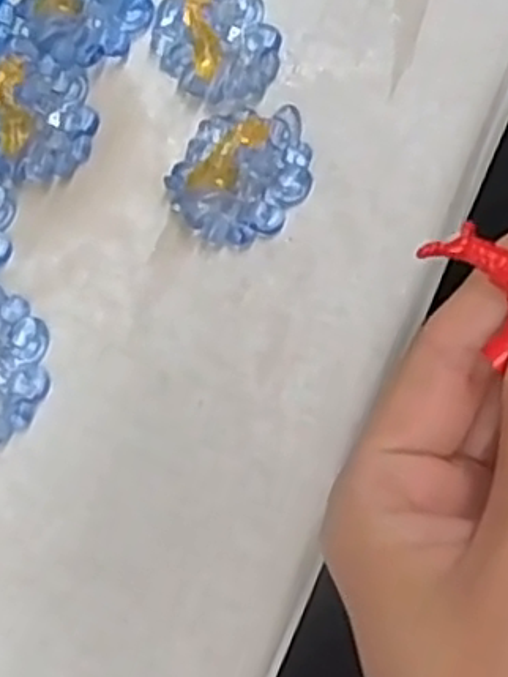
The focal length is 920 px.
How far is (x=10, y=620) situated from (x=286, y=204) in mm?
116

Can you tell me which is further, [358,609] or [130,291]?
[130,291]

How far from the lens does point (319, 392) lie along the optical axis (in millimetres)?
218

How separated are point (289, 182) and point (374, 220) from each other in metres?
0.023

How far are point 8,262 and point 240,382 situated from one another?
64 mm

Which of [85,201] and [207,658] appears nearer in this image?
[207,658]

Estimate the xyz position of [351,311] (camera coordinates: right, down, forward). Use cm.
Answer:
(2.3, -0.7, 22.3)

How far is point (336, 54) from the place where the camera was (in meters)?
0.236

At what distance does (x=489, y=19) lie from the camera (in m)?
0.241

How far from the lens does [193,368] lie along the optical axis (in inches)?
8.58

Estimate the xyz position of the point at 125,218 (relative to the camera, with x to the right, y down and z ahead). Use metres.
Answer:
(-0.032, -0.030, 0.224)

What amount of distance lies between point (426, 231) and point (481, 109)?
0.118 feet

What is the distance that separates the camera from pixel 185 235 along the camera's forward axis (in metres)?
0.225

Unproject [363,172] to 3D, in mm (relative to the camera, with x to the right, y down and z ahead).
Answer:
(27, -41, 230)

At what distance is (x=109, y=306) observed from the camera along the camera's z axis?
220 millimetres

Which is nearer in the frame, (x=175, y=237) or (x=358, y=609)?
(x=358, y=609)

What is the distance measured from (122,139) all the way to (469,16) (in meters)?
0.096

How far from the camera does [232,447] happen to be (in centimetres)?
21.4

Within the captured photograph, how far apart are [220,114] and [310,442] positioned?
83mm

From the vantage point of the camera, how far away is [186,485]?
213 millimetres

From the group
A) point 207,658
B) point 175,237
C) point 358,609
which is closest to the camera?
point 358,609

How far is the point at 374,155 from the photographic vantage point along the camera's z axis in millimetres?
230

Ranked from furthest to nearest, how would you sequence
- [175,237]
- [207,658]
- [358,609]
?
[175,237] → [207,658] → [358,609]
